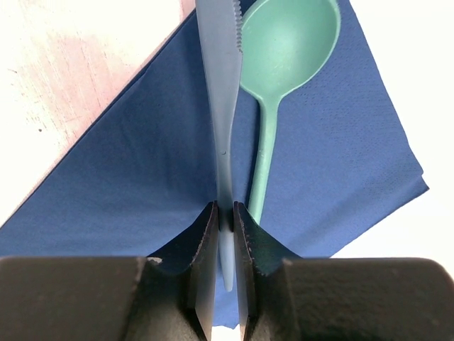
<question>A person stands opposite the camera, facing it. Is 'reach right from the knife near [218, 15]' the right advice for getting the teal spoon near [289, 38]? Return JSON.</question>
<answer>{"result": "no"}</answer>
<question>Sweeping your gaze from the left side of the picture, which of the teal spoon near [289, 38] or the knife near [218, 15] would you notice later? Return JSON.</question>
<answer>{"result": "the teal spoon"}</answer>
